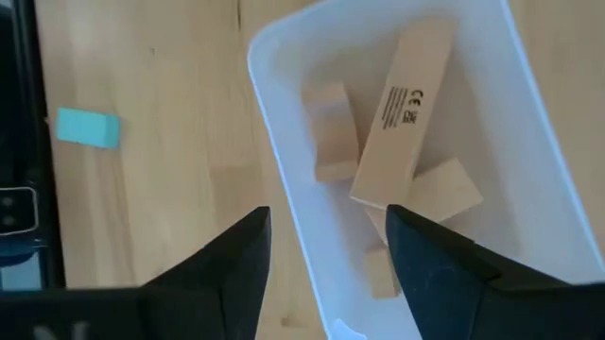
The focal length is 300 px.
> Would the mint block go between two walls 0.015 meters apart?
No
